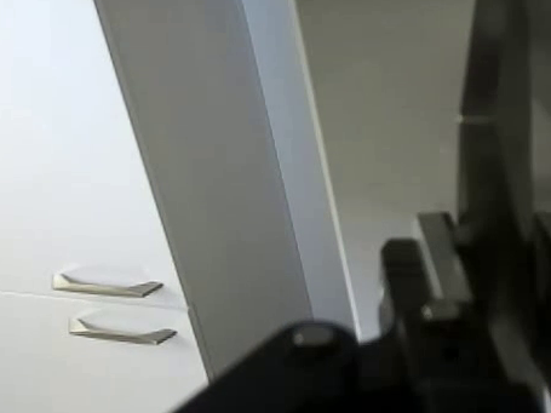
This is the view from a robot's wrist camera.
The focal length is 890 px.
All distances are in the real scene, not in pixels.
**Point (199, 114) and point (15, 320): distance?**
about 0.447 meters

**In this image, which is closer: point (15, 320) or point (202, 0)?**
point (202, 0)

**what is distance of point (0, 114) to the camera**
about 1.128 meters

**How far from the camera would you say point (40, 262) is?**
about 1.254 meters

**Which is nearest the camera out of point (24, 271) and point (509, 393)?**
point (509, 393)

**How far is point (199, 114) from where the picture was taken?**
about 1.180 meters

